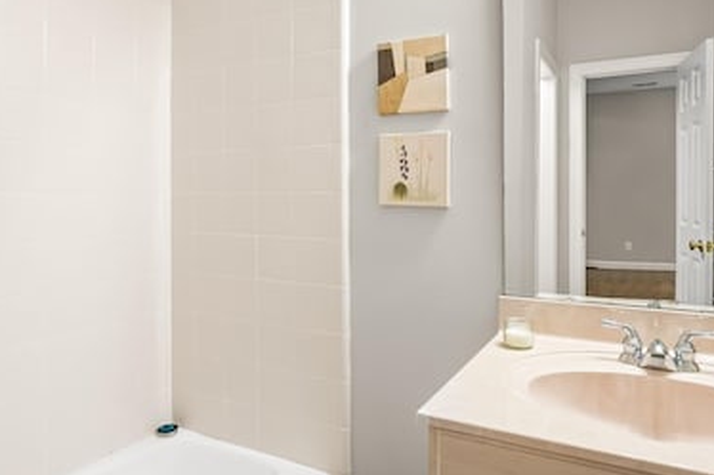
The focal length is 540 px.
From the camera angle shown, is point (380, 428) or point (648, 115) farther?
point (380, 428)

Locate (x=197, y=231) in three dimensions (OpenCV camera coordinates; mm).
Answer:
(-555, -27, 1940)

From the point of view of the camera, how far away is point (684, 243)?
123 cm

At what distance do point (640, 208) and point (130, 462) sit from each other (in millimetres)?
1696

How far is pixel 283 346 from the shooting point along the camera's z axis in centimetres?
179

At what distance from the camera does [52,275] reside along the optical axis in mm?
1651

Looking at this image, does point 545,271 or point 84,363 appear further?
point 84,363

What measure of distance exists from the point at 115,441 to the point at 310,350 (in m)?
0.72

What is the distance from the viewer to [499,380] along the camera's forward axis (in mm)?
1082

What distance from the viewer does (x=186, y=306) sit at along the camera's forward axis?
1.99m

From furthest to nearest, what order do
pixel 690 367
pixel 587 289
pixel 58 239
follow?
pixel 58 239, pixel 587 289, pixel 690 367

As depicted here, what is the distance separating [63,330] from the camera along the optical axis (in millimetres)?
1696

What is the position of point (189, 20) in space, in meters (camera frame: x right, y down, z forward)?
(-0.59, -0.78, 1.90)

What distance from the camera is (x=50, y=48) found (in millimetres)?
1591

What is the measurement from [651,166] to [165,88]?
1598mm

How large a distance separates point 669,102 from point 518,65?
1.21 ft

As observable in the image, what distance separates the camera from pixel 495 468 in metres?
0.88

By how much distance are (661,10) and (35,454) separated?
2.04 metres

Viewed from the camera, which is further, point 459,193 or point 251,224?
point 251,224

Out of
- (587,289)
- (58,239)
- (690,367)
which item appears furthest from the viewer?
(58,239)

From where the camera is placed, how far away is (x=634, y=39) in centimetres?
123

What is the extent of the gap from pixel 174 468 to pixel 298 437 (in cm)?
45

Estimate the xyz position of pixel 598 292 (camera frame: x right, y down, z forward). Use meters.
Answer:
(0.60, 0.13, 1.32)
